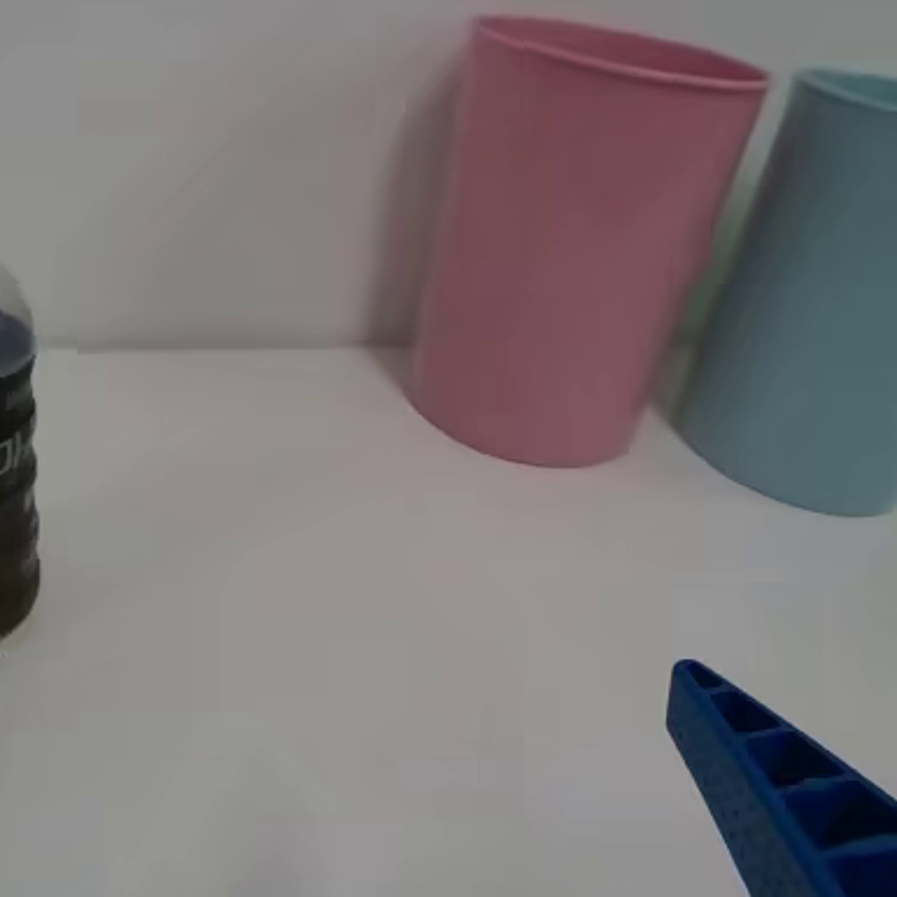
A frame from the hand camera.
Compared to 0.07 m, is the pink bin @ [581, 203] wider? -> yes
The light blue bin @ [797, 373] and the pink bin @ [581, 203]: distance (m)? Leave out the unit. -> 0.164
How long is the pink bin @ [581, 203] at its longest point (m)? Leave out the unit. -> 0.261
